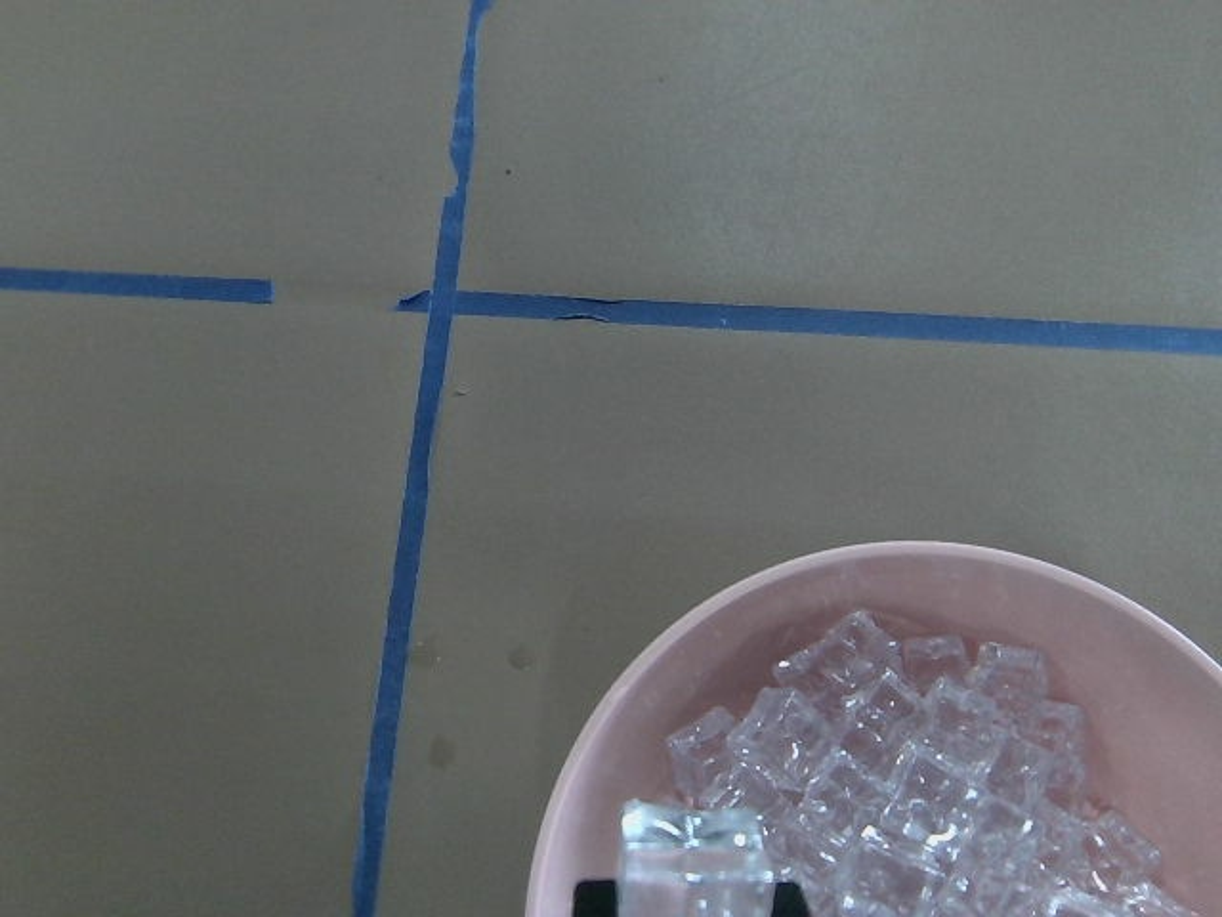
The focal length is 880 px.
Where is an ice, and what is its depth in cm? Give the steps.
Location: (930, 658)
Endpoints: (903, 668), (967, 655)
Size in pixels = sqrt((967 - 903)^2 + (668 - 655)^2) = 65 px
Real size ≈ 2.0 cm
Distance from the camera = focal length * real size / size in pixels = 880 * 2.0 / 65 = 27.1 cm
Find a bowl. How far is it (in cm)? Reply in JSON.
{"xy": [1148, 686], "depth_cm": 24.1}
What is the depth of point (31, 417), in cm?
36.6
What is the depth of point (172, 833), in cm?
33.0
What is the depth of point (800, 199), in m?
0.36
